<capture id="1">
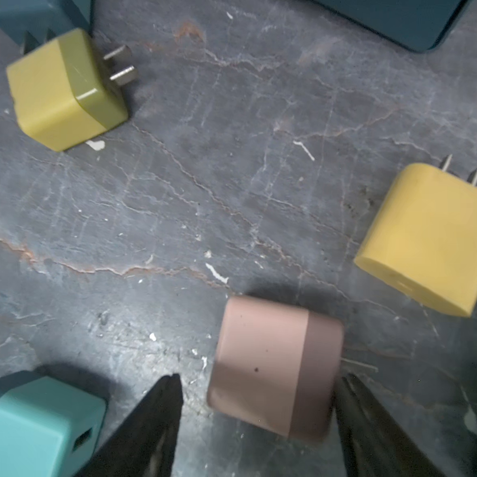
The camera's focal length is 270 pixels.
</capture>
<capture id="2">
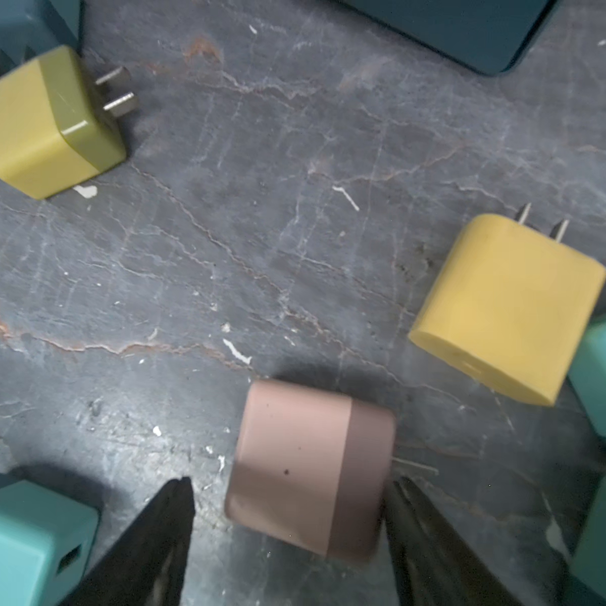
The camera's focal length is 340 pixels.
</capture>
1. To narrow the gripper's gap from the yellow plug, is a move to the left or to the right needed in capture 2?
right
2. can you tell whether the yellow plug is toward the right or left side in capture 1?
right
